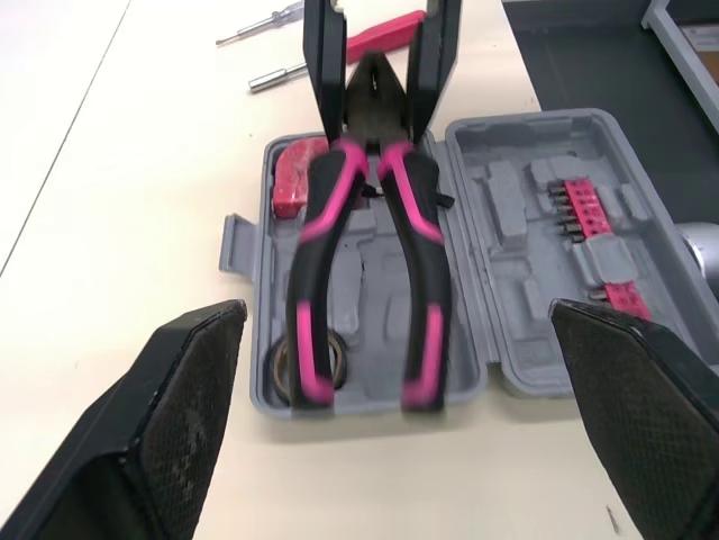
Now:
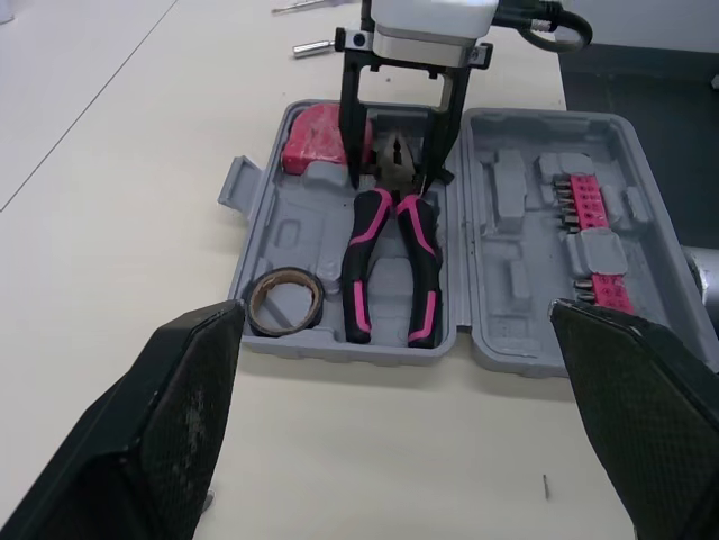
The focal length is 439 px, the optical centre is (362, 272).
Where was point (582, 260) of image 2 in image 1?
[592, 270]
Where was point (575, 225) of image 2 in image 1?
[579, 233]
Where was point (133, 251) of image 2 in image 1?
[136, 331]
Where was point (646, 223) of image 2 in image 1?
[646, 221]
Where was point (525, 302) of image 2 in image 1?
[545, 322]
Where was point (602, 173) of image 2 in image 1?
[594, 174]
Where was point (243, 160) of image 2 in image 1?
[234, 218]
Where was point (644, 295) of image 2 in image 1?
[655, 295]
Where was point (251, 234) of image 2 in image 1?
[259, 296]
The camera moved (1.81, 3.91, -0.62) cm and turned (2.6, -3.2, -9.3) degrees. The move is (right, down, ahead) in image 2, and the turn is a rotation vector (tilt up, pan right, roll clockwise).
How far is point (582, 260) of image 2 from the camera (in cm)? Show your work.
In image 1: (592, 270)
Lens distortion: small
Corrected for the turn = (592, 270) rotated by (-2.6, 3.2, 9.3) degrees = (620, 331)
Disparity in y = 331 − 260 = 71 px
Pixels from centre = 331 − 272 = 59 px
Depth = (focal length × move down − pixels from centre × move ahead) / disparity = (439 × 3.91 − 59 × (-0.62)) / 71 = (1716.49 − (-36.58)) / 71 = 1753.07 / 71 = 24.7 cm
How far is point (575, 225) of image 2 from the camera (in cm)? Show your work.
In image 1: (579, 233)
Lens distortion: small
Corrected for the turn = (579, 233) rotated by (-2.6, 3.2, 9.3) degrees = (612, 291)
Disparity in y = 291 − 225 = 66 px
Pixels from centre = 291 − 272 = 19 px
Depth = (focal length × move down − pixels from centre × move ahead) / disparity = (439 × 3.91 − 19 × (-0.62)) / 66 = (1716.49 − (-11.78)) / 66 = 1728.27 / 66 = 26.2 cm
